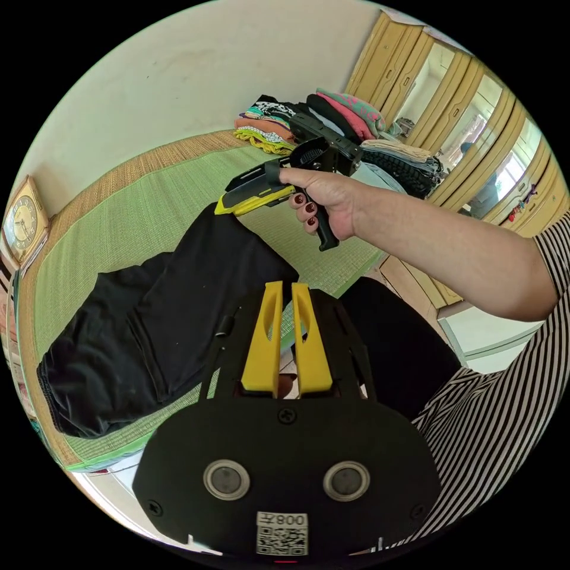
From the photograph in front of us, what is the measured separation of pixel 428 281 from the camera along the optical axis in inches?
59.48

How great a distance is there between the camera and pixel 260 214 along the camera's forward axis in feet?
1.656

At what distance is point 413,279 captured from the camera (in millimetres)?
1657

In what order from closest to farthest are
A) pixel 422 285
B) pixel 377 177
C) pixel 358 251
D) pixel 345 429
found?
pixel 345 429 < pixel 358 251 < pixel 377 177 < pixel 422 285

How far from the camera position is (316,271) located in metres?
0.459

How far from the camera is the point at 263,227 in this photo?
0.486 m

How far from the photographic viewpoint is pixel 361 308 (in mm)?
405

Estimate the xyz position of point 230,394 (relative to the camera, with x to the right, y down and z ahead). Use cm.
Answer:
(-2.2, 4.1, 5.7)

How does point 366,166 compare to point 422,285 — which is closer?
point 366,166

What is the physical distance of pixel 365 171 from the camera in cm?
71.4

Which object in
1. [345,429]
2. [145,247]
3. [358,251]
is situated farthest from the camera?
[358,251]

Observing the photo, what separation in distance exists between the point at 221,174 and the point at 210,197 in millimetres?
164

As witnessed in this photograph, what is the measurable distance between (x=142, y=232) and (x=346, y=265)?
66.5 cm

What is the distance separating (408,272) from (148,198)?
2347 millimetres

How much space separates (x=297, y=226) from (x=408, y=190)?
0.885 meters

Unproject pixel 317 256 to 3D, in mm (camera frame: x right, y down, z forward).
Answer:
(93, -100, 479)

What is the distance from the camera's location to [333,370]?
0.067 meters

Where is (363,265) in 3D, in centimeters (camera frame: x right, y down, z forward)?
(24.7, -8.2, 49.6)

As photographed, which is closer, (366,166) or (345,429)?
(345,429)

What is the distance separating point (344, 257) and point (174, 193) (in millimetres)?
658

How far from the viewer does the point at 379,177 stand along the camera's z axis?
0.749m

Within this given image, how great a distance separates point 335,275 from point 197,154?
0.914 metres

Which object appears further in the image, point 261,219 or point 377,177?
point 377,177
